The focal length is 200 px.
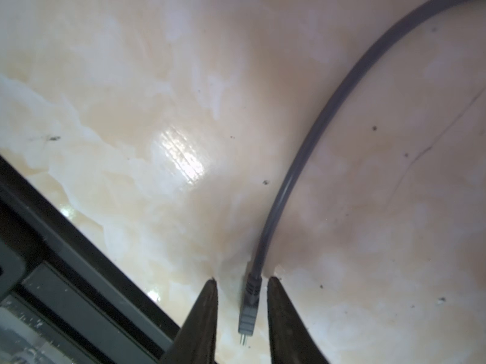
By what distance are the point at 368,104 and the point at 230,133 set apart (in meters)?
0.055

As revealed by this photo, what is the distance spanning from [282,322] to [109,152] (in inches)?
3.59

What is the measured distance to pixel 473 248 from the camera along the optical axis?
0.094 m

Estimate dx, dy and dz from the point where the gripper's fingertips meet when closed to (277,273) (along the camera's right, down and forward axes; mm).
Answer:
(16, -6, 4)

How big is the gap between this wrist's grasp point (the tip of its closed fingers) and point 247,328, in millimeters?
24

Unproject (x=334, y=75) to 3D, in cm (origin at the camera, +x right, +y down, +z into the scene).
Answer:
(3.4, -3.7, 7.5)

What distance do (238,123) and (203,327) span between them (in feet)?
0.226

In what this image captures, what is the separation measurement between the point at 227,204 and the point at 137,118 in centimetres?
5.0

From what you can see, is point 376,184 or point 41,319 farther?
point 41,319

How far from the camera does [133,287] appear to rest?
107 mm

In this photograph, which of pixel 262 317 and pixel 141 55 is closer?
pixel 141 55

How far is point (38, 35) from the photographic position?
7.4 cm

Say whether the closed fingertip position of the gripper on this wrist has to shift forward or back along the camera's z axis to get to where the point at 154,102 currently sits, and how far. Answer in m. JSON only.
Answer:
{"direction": "back", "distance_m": 0.017}

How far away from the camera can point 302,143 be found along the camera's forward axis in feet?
0.273

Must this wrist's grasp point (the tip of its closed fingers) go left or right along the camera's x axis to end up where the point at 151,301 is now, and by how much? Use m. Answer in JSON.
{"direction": "left", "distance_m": 0.049}

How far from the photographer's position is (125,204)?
0.306 feet

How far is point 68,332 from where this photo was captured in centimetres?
11.5

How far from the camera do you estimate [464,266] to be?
0.097 metres

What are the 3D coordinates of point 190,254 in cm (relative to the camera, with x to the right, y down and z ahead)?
(-2.6, 3.3, 10.0)

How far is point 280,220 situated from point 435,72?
0.079 meters

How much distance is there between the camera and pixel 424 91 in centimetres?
7.6

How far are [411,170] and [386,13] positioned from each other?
5.7 cm

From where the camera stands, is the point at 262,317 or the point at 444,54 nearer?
the point at 444,54

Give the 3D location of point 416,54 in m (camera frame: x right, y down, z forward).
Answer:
(0.063, -0.043, 0.073)

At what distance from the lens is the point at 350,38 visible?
0.072 metres
